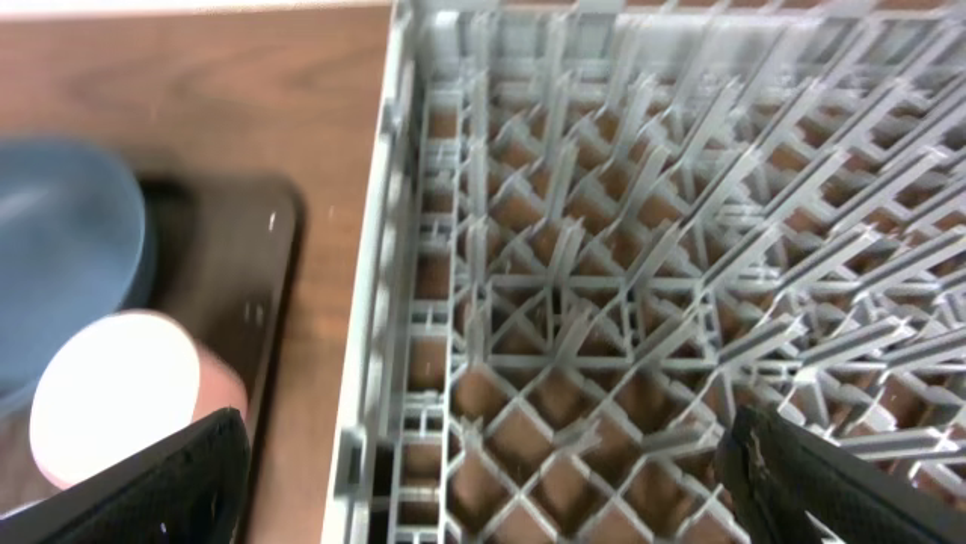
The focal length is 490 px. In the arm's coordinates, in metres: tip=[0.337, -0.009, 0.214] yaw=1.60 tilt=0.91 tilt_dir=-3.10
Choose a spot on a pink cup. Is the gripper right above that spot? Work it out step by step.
Pink cup: at (136, 380)
Spot straight below the gripper: (485, 499)
Offset right in the picture ≈ -0.167 m
Offset up in the picture ≈ 0.047 m
Picture right, in the arm's axes = (cos(yaw), sin(yaw)) = (cos(1.60), sin(1.60)) = (-0.029, 1.000)
Picture up, in the arm's axes = (-sin(yaw), cos(yaw)) = (-1.000, -0.029)
Move = offset right * picture right + offset up * picture up = -0.167 * (-0.029, 1.000) + 0.047 * (-1.000, -0.029) = (-0.042, -0.168) m
Target = tip + move = (0.337, -0.009) + (-0.042, -0.168) = (0.295, -0.177) m
Distance to move = sqrt((-0.042)^2 + (-0.168)^2) = 0.173 m
Lined up (within 0.02 m)? 0.173 >= 0.02, so no
